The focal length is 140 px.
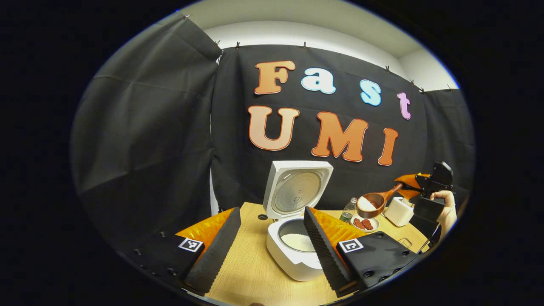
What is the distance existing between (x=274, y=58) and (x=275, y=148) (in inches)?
29.99

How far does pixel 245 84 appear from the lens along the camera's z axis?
0.82 meters

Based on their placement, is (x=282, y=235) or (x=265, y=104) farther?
(x=265, y=104)

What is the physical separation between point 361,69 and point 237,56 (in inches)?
38.16

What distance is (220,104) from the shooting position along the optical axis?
0.86m

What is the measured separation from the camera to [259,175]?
3.038 feet

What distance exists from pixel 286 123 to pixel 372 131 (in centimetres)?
59.5

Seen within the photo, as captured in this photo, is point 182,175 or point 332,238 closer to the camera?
point 332,238

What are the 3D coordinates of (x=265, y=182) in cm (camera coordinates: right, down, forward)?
(-3.7, 21.9, 91.2)

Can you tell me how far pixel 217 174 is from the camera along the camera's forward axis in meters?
0.95

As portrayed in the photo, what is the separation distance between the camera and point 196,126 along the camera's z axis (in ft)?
2.41

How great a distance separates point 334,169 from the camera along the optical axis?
2.626 ft

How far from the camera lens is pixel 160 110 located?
437 mm

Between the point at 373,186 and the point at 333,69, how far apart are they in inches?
39.55

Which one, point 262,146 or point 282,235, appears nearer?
point 282,235

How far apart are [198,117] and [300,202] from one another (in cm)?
78.6

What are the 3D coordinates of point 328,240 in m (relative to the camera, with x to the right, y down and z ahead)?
(0.043, 0.073, 0.075)

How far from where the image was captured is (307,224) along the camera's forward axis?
0.13 metres

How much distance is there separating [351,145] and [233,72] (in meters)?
1.01

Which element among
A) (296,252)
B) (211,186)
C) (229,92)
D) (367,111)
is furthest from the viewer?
(211,186)

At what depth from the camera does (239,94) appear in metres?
0.86

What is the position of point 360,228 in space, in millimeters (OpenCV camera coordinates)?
(472, 446, 501)

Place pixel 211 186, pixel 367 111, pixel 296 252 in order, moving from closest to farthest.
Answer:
1. pixel 296 252
2. pixel 367 111
3. pixel 211 186
